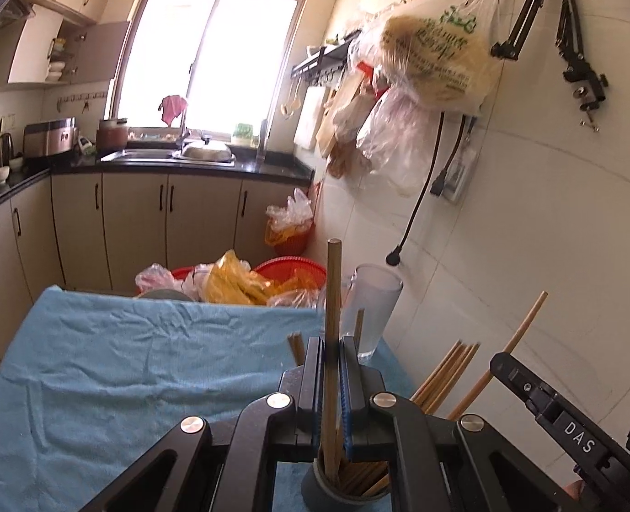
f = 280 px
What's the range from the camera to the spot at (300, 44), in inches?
57.6 in
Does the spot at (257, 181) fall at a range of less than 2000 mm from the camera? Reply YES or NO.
YES
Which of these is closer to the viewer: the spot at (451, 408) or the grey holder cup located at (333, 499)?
the grey holder cup located at (333, 499)
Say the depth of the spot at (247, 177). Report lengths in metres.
1.294 m
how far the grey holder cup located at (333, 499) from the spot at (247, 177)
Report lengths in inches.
51.5 in
